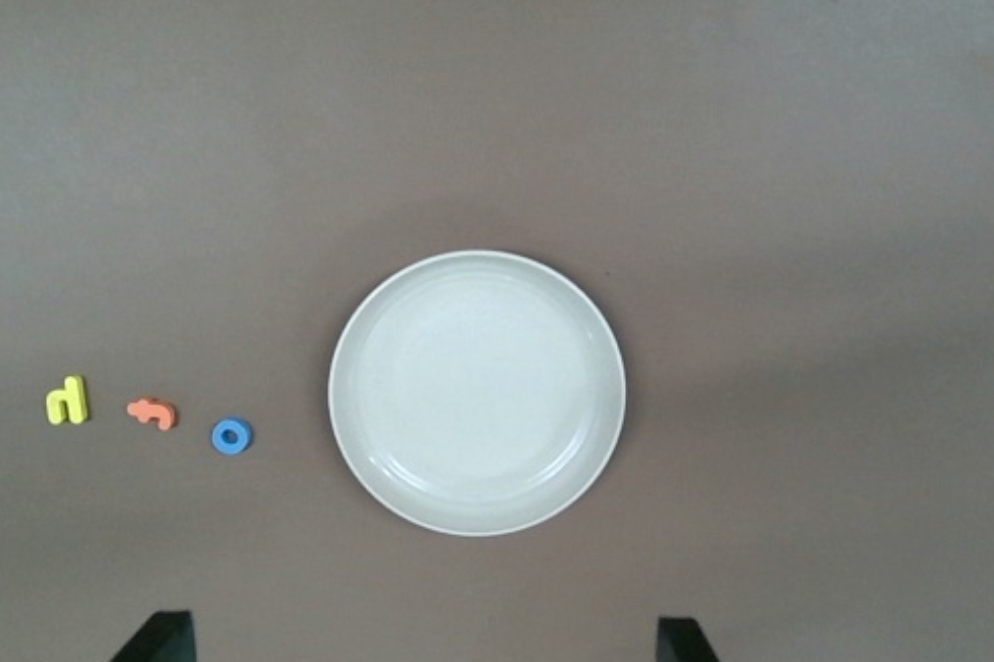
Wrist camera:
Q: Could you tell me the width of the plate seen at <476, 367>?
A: About 19.7cm.
